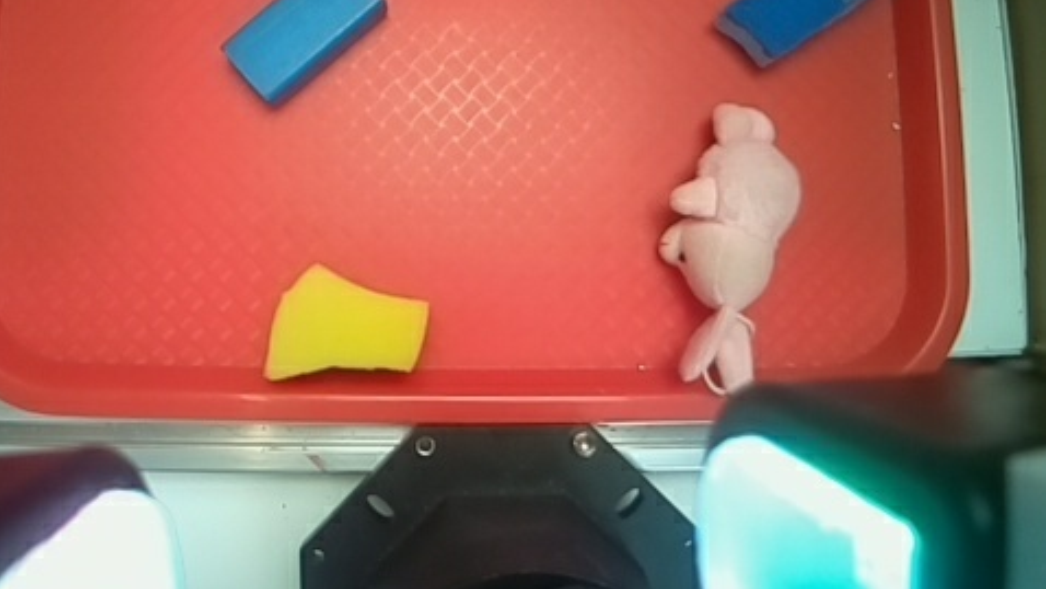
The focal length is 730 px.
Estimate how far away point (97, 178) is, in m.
0.291
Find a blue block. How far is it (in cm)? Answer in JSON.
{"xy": [303, 27], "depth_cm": 28.5}
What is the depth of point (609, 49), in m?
0.298
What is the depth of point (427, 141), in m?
0.294
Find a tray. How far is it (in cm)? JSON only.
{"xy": [440, 382], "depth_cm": 27.9}
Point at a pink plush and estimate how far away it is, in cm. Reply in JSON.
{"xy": [734, 228], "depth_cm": 26.1}
